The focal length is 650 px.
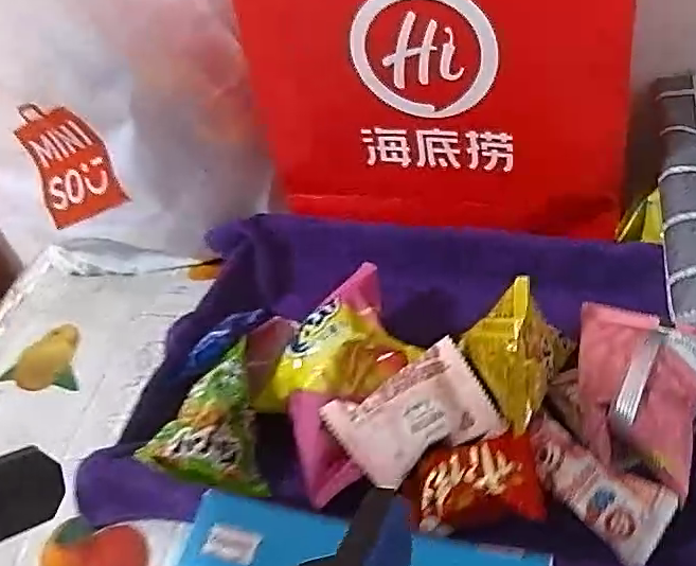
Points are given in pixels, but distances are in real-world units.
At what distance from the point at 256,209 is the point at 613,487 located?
1.062ft

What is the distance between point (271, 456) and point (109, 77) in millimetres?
249

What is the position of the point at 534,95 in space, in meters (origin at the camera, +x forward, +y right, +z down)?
(0.339, 0.097, -0.104)

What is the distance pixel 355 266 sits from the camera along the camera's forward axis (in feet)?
1.447

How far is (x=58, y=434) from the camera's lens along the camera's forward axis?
16.22 inches

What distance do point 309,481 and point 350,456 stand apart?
0.97 inches

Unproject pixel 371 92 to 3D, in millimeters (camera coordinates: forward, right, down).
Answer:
(375, 9, -111)

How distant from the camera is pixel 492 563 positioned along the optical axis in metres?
0.227

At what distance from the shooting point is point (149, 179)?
0.436m

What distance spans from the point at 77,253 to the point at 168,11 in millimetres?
222

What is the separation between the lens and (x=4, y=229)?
80.1 cm

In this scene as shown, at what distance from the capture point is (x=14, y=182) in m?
0.489

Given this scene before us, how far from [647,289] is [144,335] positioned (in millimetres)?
343

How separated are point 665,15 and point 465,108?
0.167 m

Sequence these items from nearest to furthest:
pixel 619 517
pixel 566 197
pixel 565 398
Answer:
pixel 619 517, pixel 565 398, pixel 566 197

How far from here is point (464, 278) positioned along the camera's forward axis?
41.2 cm

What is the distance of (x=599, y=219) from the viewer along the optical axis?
0.382 meters

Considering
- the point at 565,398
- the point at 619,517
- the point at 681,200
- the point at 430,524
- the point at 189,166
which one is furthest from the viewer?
the point at 189,166

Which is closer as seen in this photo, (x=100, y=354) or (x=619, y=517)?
(x=619, y=517)

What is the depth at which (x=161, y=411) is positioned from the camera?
36.5 cm

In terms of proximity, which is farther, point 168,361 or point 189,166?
point 189,166

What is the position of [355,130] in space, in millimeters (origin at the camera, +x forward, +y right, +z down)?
(400, 2, -93)

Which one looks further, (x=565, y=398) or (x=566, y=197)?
(x=566, y=197)
